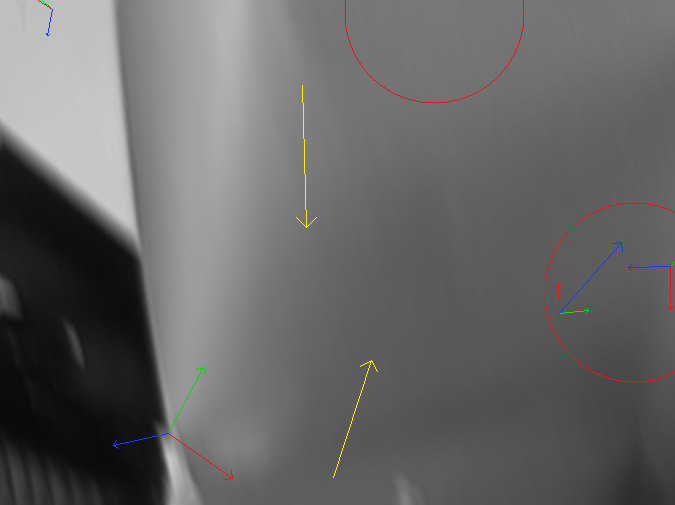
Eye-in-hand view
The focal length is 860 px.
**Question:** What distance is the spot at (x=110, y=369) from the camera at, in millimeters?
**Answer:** 83 millimetres.

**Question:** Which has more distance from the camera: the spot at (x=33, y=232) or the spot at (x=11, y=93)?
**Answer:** The spot at (x=11, y=93).

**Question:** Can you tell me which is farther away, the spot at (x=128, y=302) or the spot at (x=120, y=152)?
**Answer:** The spot at (x=120, y=152).

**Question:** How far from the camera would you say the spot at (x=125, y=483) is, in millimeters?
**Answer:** 78 millimetres.

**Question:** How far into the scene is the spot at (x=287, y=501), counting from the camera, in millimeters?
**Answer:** 84 millimetres.

